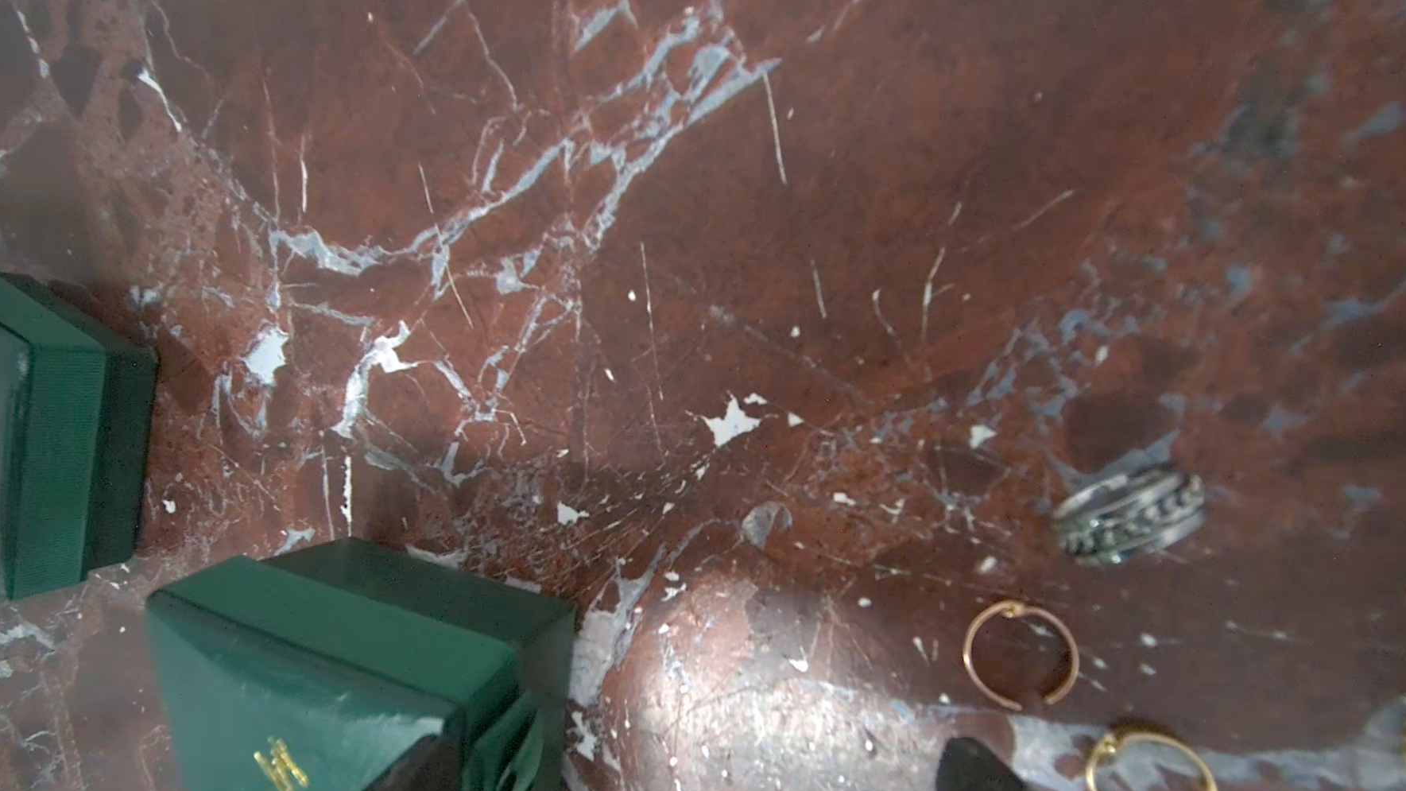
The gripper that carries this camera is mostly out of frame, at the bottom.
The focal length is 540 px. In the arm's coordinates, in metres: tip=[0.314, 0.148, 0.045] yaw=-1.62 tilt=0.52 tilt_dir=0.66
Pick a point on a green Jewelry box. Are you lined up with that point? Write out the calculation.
Green Jewelry box: pixel (50, 385)
Going straight down, the gripper lands at: (747, 664)
Gap right in the picture ≈ -0.217 m
Gap up in the picture ≈ 0.063 m
Picture right, in the arm's axes = (cos(yaw), sin(yaw)) = (cos(-1.62), sin(-1.62)) = (-0.049, -0.999)
Picture up, in the arm's axes = (-sin(yaw), cos(yaw)) = (0.999, -0.049)
Move = gap right × picture right + gap up × picture up = -0.217 × (-0.049, -0.999) + 0.063 × (0.999, -0.049) = (0.074, 0.214) m
Target = tip + move = (0.314, 0.148) + (0.074, 0.214) = (0.388, 0.362) m
Distance to move = √(0.074² + 0.214²) = 0.226 m
Lined up (within 0.02 m)? 0.226 ≥ 0.02, so no
